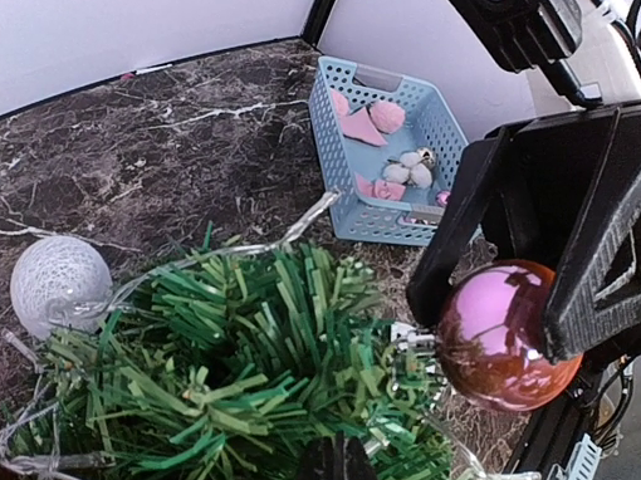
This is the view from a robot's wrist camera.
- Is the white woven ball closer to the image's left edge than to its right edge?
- yes
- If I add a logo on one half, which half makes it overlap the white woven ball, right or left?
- left
